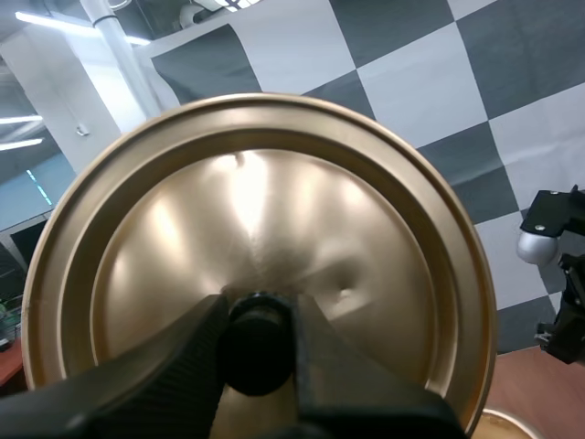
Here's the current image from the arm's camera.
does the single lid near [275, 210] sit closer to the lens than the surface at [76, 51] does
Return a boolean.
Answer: True
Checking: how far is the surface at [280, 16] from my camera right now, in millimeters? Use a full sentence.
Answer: The surface at [280, 16] is at a depth of 560 millimeters.
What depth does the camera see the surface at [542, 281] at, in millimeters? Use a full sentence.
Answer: Along the camera's viewing axis, the surface at [542, 281] is 594 millimeters out.
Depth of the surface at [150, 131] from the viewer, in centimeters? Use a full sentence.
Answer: In camera coordinates, the surface at [150, 131] has a depth of 14.7 centimeters.
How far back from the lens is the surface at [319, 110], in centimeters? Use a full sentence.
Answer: The camera is separated from the surface at [319, 110] by 14.8 centimeters.
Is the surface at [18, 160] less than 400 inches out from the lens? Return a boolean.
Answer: True
